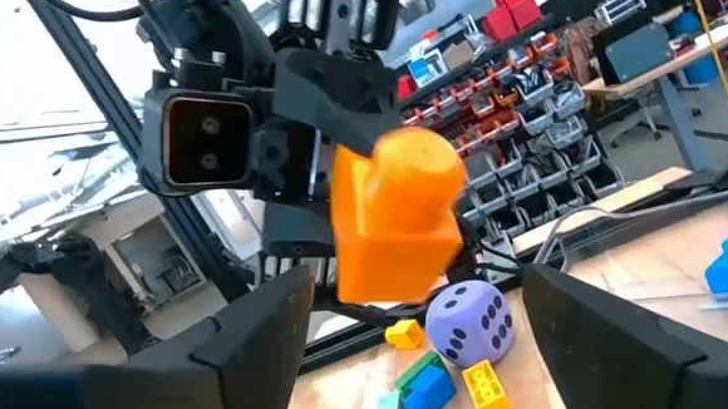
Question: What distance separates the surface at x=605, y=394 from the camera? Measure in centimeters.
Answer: 7.1 cm

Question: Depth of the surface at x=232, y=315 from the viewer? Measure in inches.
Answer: 2.9 in

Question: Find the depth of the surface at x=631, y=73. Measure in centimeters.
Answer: 185.1 cm

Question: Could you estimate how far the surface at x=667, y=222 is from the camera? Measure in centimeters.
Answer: 53.4 cm

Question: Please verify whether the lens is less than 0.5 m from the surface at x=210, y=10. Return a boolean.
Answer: true

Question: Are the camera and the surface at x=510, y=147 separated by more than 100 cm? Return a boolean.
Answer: true

